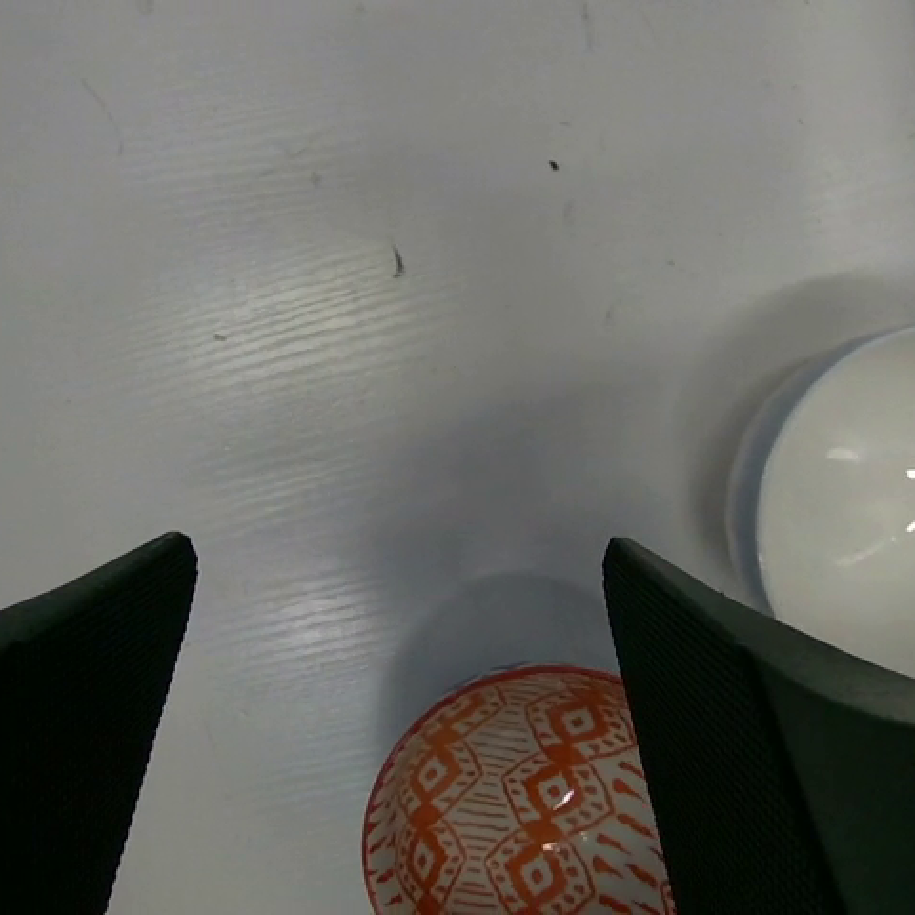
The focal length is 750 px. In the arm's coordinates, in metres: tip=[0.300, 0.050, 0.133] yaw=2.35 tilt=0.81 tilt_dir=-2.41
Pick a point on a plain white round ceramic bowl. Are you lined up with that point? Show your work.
Plain white round ceramic bowl: pixel (883, 513)
Where the gripper would land, going straight down: (397, 485)
Offset right in the image ≈ 0.187 m
Offset up in the image ≈ -0.011 m
Image right, in the arm's axes = (cos(yaw), sin(yaw)) = (cos(2.35), sin(2.35)) = (-0.703, 0.711)
Image up, in the arm's axes = (-sin(yaw), cos(yaw)) = (-0.711, -0.703)
Move = offset right × image right + offset up × image up = 0.187 × (-0.703, 0.711) + (-0.011) × (-0.711, -0.703) = (-0.124, 0.141) m
Target = tip + move = (0.300, 0.050) + (-0.124, 0.141) = (0.176, 0.191) m
Distance to move = √((-0.124)² + 0.141²) = 0.188 m
Lined up (within 0.02 m)? 0.188 ≥ 0.02, so no
